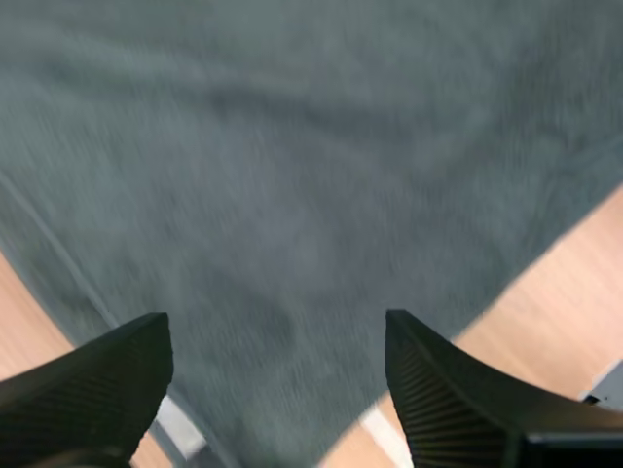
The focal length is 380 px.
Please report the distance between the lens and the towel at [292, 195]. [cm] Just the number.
21.0
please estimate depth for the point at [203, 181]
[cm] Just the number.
20.7
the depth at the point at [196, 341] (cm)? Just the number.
20.0
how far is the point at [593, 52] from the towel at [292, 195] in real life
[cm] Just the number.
20.1
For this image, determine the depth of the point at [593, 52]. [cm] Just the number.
22.6
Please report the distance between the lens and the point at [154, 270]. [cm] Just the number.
20.2
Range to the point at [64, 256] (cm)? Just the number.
20.0
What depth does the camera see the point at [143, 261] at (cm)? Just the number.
20.2
